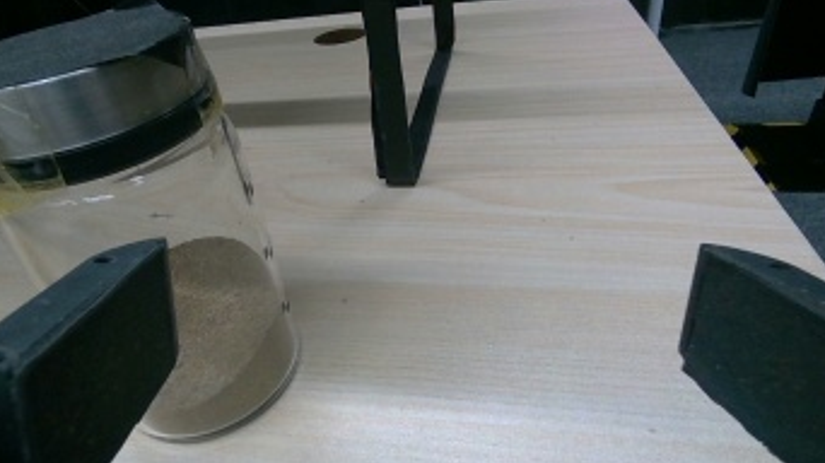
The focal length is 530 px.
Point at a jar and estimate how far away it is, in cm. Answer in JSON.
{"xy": [85, 129], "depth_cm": 9.7}
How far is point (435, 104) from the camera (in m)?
0.317
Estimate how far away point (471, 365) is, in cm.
16.0
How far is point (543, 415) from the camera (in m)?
0.143
